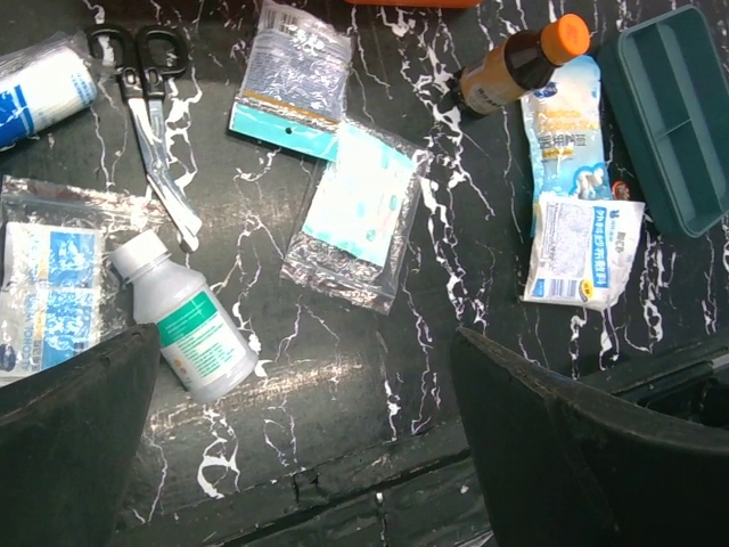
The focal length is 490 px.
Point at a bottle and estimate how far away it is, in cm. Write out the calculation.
Location: (210, 356)
Opposite edges: (130, 241), (231, 389)
Apparent size = sqrt((231 - 130)^2 + (389 - 241)^2) = 179 px
Real size: about 9.8 cm
Distance from the camera = focal length * real size / apparent size = 490 * 9.8 / 179 = 26.8 cm
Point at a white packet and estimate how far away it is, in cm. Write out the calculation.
Location: (589, 230)
Opposite edges: (576, 305), (589, 201)
Apparent size = sqrt((589 - 576)^2 + (305 - 201)^2) = 105 px
Real size: about 8.9 cm
Distance from the camera = focal length * real size / apparent size = 490 * 8.9 / 105 = 41.5 cm
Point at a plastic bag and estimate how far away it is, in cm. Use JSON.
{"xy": [1, 97], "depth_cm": 24.9}
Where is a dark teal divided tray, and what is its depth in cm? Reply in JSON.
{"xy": [665, 86], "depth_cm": 50.8}
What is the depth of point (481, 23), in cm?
42.7
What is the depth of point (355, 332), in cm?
35.7
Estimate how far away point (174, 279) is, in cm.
27.1
